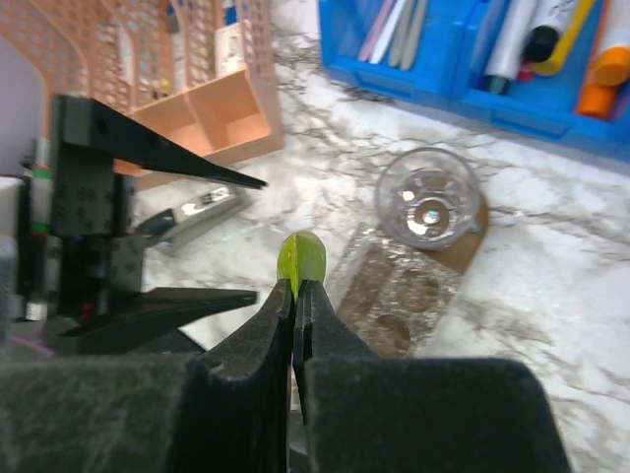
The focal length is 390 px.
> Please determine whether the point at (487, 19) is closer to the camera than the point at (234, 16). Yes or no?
Yes.
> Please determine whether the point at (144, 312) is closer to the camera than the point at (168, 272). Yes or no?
Yes.
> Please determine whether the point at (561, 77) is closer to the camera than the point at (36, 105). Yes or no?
Yes.
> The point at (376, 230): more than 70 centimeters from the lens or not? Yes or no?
No.
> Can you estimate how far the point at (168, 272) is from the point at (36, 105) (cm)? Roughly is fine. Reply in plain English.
Straight line: 42 centimeters.
